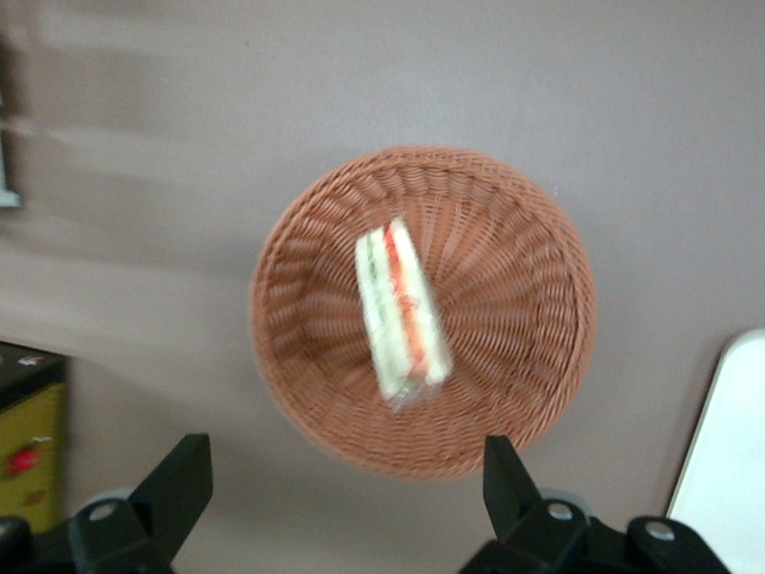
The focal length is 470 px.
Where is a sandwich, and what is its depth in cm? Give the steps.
Location: (399, 311)
Edges: (363, 319), (431, 299)
Span in the image = √((431 − 363)² + (319 − 299)²) = 71 px
Real span ≈ 5.4 cm
Distance from the camera = focal length × real span ÷ span in the image = 470 × 5.4 ÷ 71 = 35.7 cm
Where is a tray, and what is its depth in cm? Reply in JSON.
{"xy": [730, 465], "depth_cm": 45.7}
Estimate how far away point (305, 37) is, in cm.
40.2
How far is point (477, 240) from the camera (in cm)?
41.6
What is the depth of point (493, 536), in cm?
49.5
